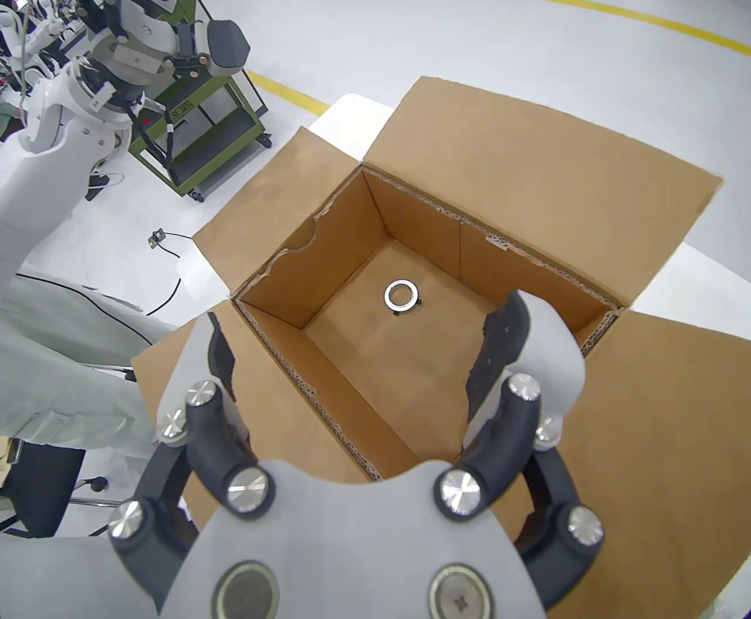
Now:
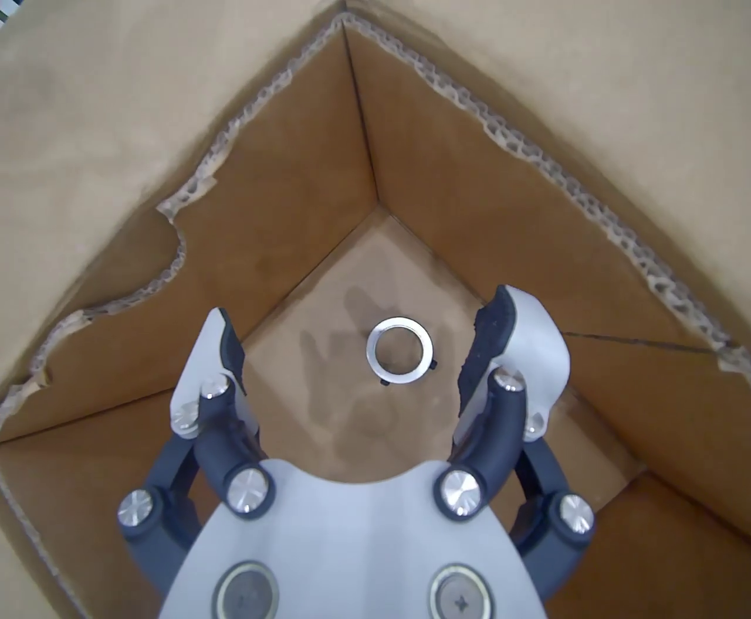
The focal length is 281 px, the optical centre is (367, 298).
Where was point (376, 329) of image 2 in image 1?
[389, 286]
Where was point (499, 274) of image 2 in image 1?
[432, 241]
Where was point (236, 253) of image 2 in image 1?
[328, 242]
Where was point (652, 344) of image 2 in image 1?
[459, 232]
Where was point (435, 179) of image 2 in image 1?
[395, 206]
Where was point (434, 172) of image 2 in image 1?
[394, 203]
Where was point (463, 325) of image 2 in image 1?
[434, 283]
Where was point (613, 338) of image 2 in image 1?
[459, 240]
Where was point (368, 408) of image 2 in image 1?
[388, 331]
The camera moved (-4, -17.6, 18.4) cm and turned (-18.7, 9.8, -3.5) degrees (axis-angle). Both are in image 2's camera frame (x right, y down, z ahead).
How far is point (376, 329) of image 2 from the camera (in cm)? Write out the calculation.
In image 1: (389, 286)
Lens distortion: small
Without the rotation = (389, 286) rotated by (18.7, -9.8, 3.5) degrees = (344, 189)
Shift in y = 189 - 329 = -140 px
Pixels from centre = 189 - 298 = -109 px
Depth = (focal length × move down - pixels from centre × move ahead) / shift = (281 × (-17.6) - (-109) × 18.4) / (-140) = (-4945.6 - (-2005.6)) / (-140) = -2940 / (-140) = 21.0 cm
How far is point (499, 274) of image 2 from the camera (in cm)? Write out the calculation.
In image 1: (432, 241)
Lens distortion: small
Without the rotation = (432, 241) rotated by (18.7, -9.8, 3.5) degrees = (394, 141)
Shift in y = 141 - 274 = -133 px
Pixels from centre = 141 - 298 = -157 px
Depth = (focal length × move down - pixels from centre × move ahead) / shift = (281 × (-17.6) - (-157) × 18.4) / (-133) = (-4945.6 - (-2888.8)) / (-133) = -2056.8 / (-133) = 15.5 cm
